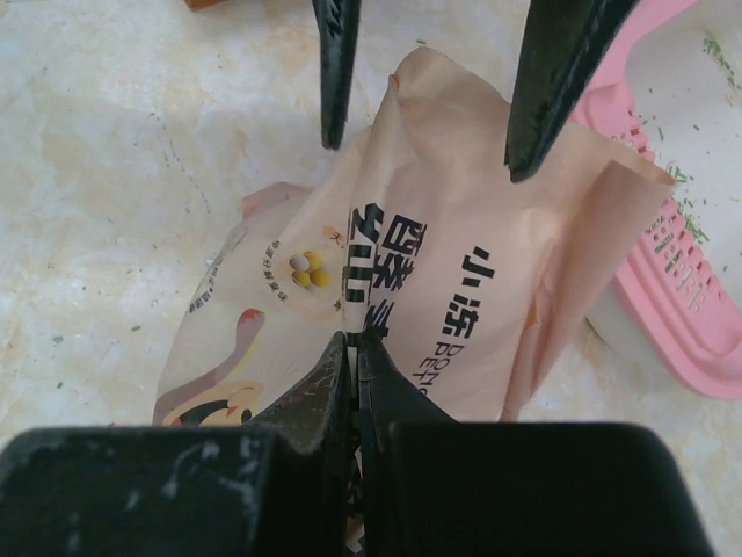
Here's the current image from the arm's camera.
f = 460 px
The side-to-side move that centers the gripper on the litter box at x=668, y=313 is 18.5 centimetres right.
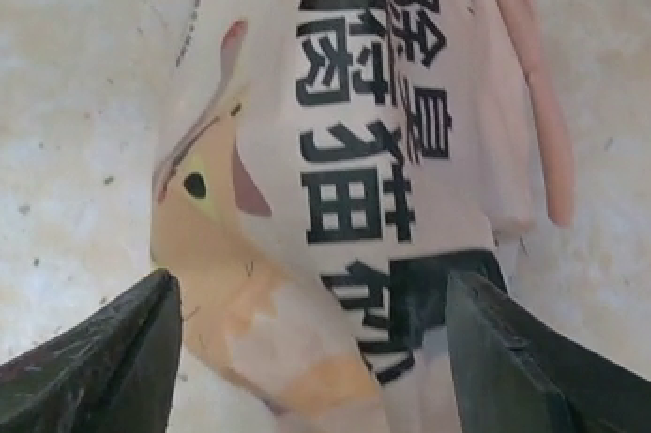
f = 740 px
The side-to-side move that centers the gripper on the bag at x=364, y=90 is 1.0 centimetres right.
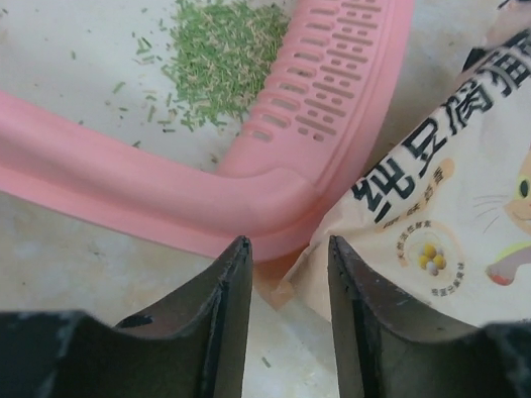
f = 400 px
The side-to-side move that centers the gripper on the litter box at x=74, y=190 is 11.4 centimetres left.
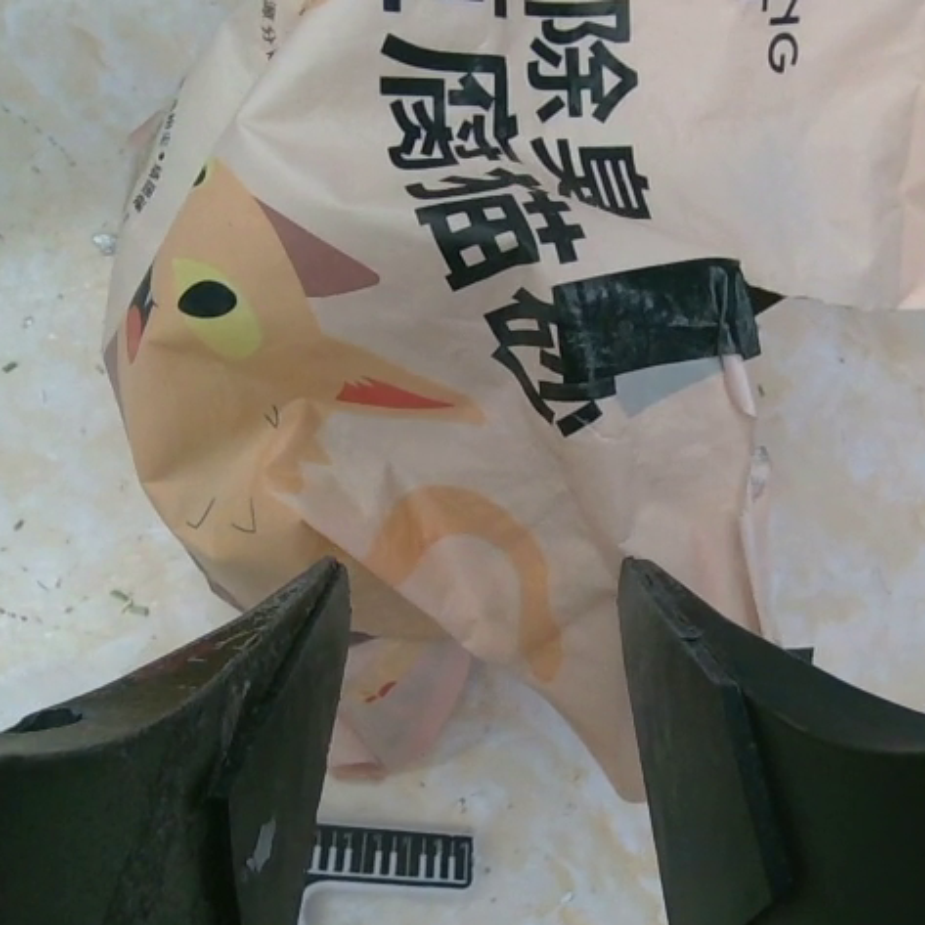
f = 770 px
The side-to-side move that centers the gripper on the cat-print litter bag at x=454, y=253 is 0.5 centimetres left.
